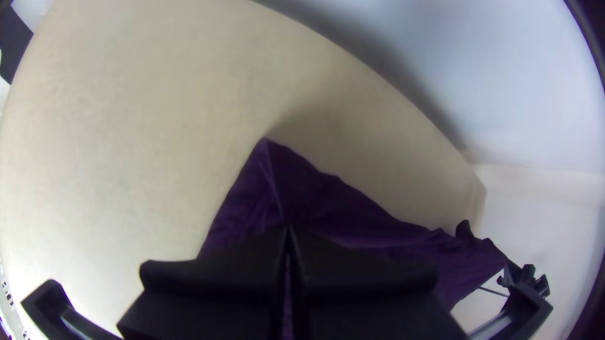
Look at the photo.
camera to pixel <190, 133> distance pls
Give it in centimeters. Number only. 15
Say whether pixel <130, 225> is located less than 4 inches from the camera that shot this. no
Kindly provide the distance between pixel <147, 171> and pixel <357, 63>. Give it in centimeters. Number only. 24
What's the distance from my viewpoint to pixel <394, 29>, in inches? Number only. 13
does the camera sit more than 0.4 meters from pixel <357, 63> no
